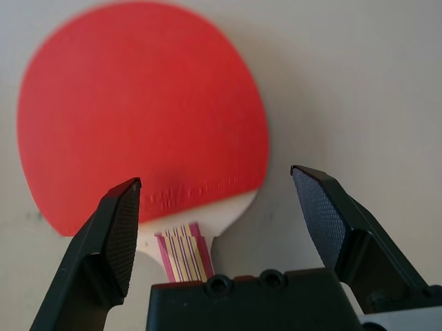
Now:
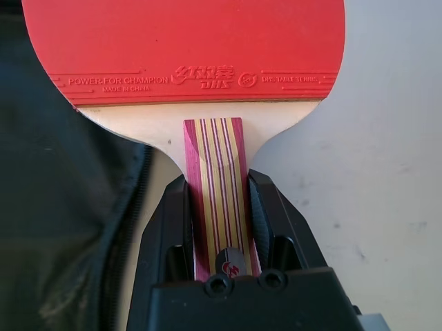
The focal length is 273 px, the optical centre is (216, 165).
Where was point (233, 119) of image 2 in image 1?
moved
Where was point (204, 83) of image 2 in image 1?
moved
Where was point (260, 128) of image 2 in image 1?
moved
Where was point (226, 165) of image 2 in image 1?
moved
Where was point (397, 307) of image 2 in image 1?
hidden
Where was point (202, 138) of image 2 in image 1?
moved
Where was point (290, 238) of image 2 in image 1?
on the gripper
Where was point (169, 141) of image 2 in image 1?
moved
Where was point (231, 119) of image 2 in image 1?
moved
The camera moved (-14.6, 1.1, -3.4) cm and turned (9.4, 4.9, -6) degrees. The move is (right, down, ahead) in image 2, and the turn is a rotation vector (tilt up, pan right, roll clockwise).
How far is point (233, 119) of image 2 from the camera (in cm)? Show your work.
Match in image 1: it moved, so can't triangulate
Depth by eye ≈ 12.0 cm
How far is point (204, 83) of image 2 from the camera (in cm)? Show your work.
Match in image 1: it moved, so can't triangulate
Depth by eye ≈ 11.9 cm
